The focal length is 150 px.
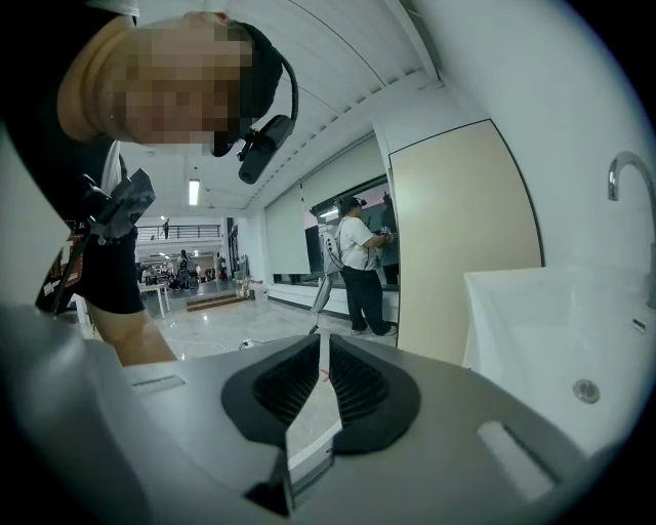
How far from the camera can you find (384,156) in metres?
1.559

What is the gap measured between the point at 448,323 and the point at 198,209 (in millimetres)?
5681

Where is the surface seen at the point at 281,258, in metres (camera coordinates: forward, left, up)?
(3.785, 1.058, -0.004)

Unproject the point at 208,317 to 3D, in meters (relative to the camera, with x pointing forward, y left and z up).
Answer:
(2.746, 2.454, -1.251)

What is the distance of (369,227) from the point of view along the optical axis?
2.163 m

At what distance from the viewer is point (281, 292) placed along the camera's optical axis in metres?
3.620

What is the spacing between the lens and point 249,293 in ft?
13.793

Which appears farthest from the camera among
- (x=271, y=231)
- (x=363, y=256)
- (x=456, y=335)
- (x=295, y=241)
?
(x=271, y=231)

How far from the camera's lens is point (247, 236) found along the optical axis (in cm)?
479.1

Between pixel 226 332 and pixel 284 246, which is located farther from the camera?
pixel 284 246

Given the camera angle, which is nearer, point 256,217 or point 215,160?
point 215,160

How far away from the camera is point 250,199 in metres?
4.221

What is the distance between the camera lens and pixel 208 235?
15.180ft

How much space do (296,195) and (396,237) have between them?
226.0cm

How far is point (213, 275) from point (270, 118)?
4.934 m

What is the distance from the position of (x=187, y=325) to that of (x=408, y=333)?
3565 millimetres

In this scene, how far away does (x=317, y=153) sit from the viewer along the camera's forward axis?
2293mm
